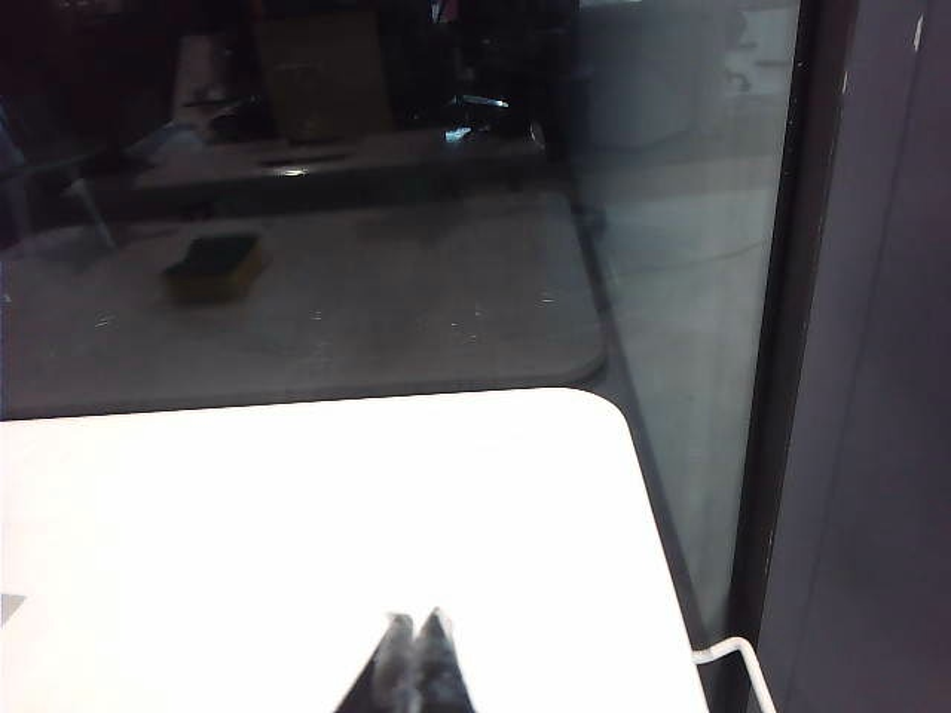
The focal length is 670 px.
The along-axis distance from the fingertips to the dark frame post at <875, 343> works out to 30 cm.
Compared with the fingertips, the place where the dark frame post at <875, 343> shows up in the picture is higher.
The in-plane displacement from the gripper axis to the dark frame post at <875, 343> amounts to 24 cm right and 13 cm down.
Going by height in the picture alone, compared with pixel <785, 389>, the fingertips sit lower.
